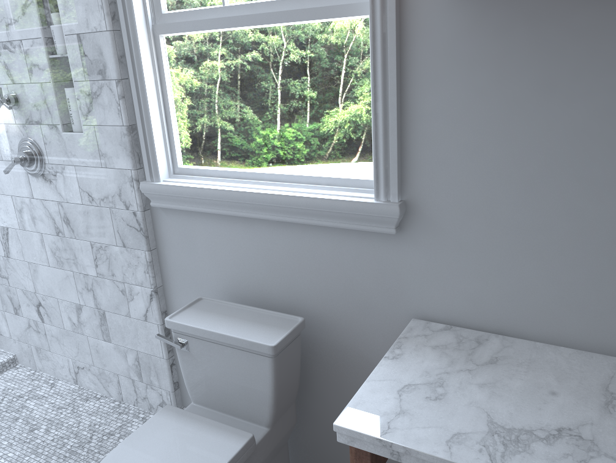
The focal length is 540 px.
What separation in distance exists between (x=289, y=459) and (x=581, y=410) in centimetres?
127

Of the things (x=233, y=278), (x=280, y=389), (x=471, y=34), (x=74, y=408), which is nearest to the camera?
(x=471, y=34)

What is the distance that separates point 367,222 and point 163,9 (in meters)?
1.03

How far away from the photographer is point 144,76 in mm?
1867

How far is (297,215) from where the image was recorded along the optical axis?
173cm

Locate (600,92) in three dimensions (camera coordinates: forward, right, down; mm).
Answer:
(1238, 667, -315)

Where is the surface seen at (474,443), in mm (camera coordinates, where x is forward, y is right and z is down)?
(1130, 347, 441)

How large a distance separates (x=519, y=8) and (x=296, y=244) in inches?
37.0

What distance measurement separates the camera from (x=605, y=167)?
1.28 m

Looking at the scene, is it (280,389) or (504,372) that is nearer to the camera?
(504,372)

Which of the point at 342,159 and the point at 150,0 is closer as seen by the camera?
the point at 150,0

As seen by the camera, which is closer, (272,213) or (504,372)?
(504,372)

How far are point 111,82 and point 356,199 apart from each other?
155 inches

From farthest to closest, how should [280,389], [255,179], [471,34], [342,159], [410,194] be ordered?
[342,159] > [255,179] > [280,389] > [410,194] > [471,34]

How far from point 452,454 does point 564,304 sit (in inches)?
22.1

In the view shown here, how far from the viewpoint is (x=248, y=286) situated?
6.45ft

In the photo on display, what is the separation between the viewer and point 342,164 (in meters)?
2.79

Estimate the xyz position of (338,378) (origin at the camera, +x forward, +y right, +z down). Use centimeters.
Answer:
(189, 11, 51)

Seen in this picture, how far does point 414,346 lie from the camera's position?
1.50m

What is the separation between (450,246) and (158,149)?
3.56 feet

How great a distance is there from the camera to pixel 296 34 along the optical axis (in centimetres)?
1328

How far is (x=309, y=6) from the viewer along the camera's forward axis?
62.7 inches

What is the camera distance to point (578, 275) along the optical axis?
1388mm
